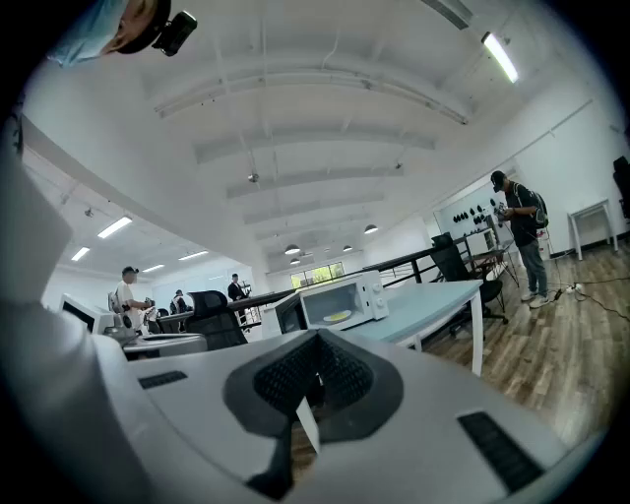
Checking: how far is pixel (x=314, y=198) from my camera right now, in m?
4.627 m

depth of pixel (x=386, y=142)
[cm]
275.4 cm

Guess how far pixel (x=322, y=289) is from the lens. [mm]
715 mm

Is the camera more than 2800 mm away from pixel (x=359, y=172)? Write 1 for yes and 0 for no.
1

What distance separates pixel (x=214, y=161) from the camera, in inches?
88.8 in

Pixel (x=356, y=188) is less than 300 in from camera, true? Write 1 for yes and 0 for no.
1

